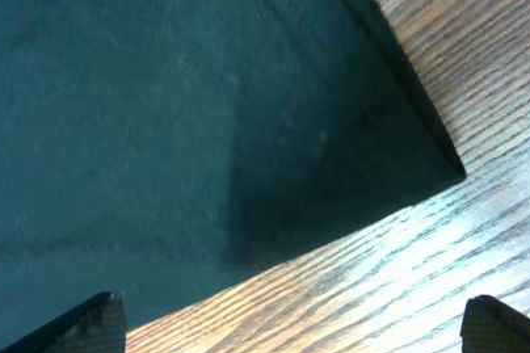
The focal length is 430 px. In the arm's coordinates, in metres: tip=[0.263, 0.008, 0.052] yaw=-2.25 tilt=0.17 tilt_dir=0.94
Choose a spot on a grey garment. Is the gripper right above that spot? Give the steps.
Grey garment: at (169, 124)
Going straight down, the gripper lands at: (323, 186)
Offset right in the picture ≈ -0.056 m
Offset up in the picture ≈ 0.019 m
Picture right, in the arm's axes = (cos(yaw), sin(yaw)) = (cos(-2.25), sin(-2.25)) = (-0.628, -0.778)
Picture up, in the arm's axes = (-sin(yaw), cos(yaw)) = (0.778, -0.628)
Move = offset right × picture right + offset up × picture up = -0.056 × (-0.628, -0.778) + 0.019 × (0.778, -0.628) = (0.050, 0.032) m
New position = tip + move = (0.263, 0.008) + (0.050, 0.032) = (0.313, 0.040) m
Length of the move = √(0.050² + 0.032²) = 0.059 m
Lined up (within 0.02 m)? 0.059 ≥ 0.02, so no
